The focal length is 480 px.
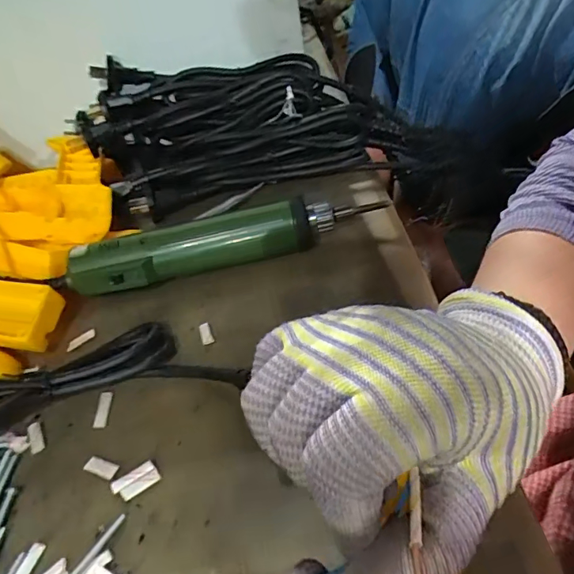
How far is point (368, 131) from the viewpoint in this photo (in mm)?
463

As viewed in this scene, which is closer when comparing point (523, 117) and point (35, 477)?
point (35, 477)

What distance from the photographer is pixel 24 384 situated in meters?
0.291

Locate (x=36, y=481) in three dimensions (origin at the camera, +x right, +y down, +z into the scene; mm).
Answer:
(-143, 112, 273)

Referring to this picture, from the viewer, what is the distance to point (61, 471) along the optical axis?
27.5 cm

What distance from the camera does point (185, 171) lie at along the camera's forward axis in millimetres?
443

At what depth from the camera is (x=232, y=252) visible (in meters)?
0.366

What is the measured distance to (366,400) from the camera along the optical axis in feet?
0.470

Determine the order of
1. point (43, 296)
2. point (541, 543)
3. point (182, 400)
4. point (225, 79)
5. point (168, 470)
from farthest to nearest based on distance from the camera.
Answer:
point (225, 79), point (43, 296), point (182, 400), point (168, 470), point (541, 543)

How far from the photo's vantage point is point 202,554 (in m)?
0.231

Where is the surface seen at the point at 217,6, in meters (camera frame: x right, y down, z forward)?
(-0.062, -0.247, 0.420)

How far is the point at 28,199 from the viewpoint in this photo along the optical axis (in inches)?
15.89

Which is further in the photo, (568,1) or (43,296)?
(568,1)

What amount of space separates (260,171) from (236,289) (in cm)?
14.1

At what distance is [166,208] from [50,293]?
0.150 metres

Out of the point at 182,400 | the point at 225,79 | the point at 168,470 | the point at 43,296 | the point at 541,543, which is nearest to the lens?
the point at 541,543

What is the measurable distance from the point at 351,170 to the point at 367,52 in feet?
2.318

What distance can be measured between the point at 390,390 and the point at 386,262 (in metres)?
0.225

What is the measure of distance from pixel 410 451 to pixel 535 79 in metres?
0.651

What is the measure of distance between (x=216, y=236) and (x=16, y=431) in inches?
7.22

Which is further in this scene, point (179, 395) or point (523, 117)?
point (523, 117)

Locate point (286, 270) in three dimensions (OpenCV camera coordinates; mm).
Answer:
(0, -13, 372)

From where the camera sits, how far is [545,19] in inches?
24.93
